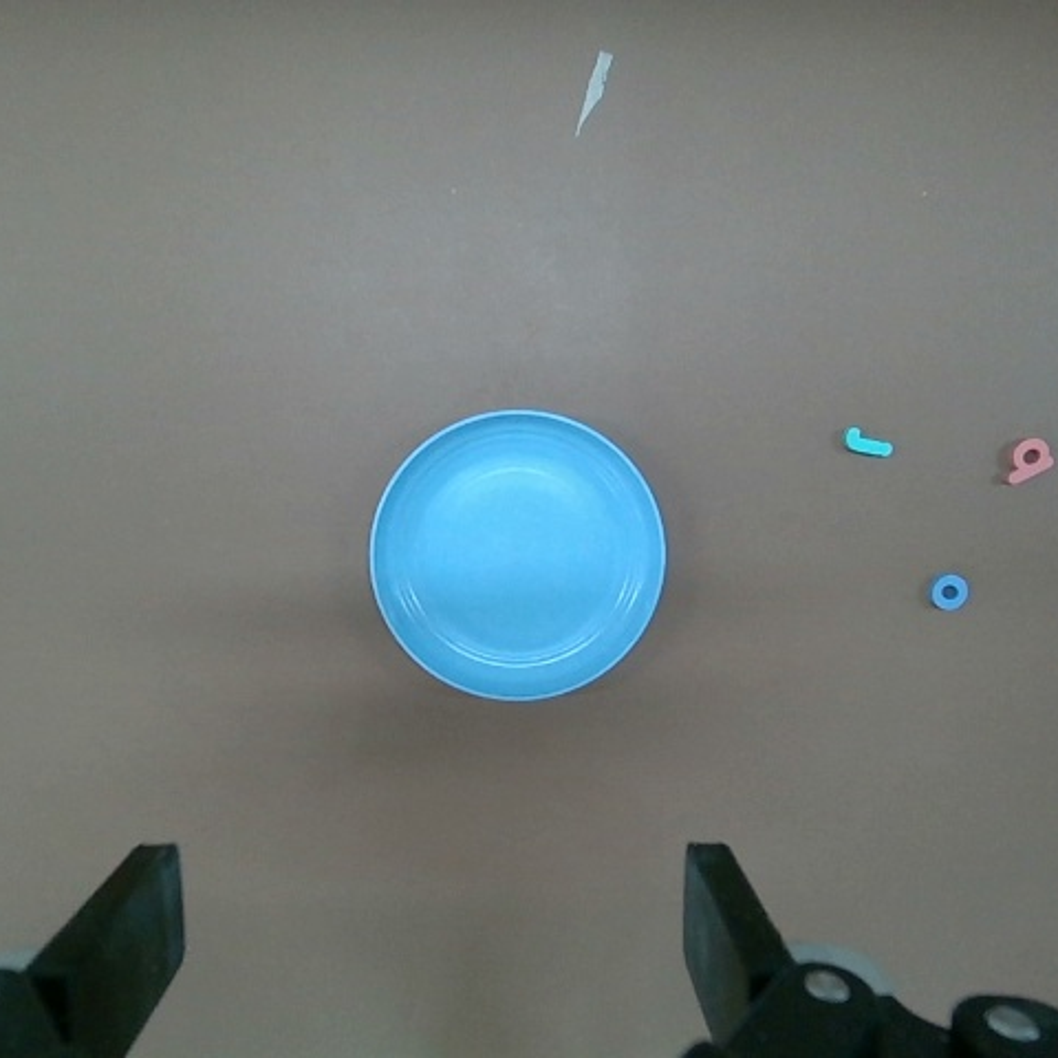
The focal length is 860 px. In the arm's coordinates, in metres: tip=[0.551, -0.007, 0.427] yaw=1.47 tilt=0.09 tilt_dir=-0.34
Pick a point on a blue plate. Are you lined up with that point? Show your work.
Blue plate: at (519, 530)
Where the gripper would land: (488, 517)
Error right in the image ≈ 0.021 m
Error up in the image ≈ -0.009 m
Image right, in the arm's axes = (cos(yaw), sin(yaw)) = (cos(1.47), sin(1.47)) = (0.101, 0.995)
Image up, in the arm's axes = (-sin(yaw), cos(yaw)) = (-0.995, 0.101)
Move = error right * image right + error up * image up = 0.021 * (0.101, 0.995) + (-0.009) * (-0.995, 0.101) = (0.011, 0.020) m
New position = tip + move = (0.551, -0.007) + (0.011, 0.020) = (0.562, 0.013) m
Distance to move = sqrt(0.011^2 + 0.020^2) = 0.023 m
Lined up (within 0.02 m)? 0.023 >= 0.02, so no
